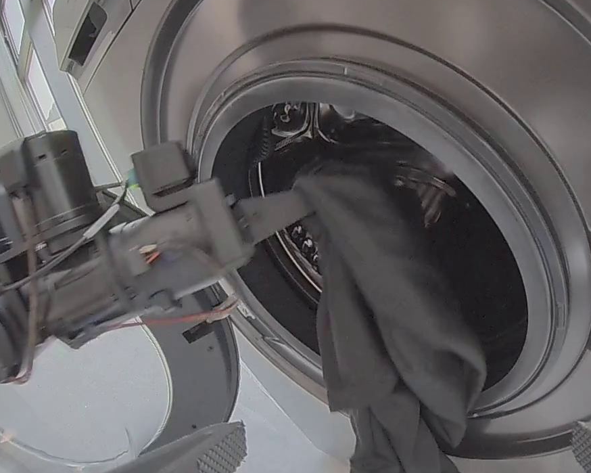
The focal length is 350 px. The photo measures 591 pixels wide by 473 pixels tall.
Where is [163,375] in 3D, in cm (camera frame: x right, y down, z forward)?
(-16.0, 15.7, 40.1)

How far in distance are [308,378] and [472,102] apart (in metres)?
0.385

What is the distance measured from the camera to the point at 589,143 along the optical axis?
4.04 inches

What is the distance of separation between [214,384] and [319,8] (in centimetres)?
40.0

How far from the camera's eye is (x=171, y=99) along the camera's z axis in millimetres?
273

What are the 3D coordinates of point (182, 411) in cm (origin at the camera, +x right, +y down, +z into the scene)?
(-14.9, 21.0, 41.6)

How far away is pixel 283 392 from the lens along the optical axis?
1.668 ft

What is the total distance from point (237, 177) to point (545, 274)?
0.271 meters

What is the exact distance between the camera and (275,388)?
0.522 meters

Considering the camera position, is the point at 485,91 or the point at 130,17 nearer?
the point at 485,91

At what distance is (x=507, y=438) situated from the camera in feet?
0.810

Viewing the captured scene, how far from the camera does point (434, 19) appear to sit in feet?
0.394

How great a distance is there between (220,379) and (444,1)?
423mm

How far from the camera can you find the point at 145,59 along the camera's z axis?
261 millimetres

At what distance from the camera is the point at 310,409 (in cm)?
49.0

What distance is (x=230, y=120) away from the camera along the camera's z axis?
0.239 meters

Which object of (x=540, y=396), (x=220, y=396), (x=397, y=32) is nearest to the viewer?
(x=397, y=32)

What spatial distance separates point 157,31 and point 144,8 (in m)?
0.020

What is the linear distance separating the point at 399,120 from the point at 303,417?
519mm

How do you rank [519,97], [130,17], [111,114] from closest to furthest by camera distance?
[519,97] → [130,17] → [111,114]

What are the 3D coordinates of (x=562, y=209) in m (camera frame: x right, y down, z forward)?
(0.116, -0.013, 0.125)

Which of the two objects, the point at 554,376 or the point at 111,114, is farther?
the point at 111,114

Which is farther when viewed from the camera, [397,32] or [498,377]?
[498,377]
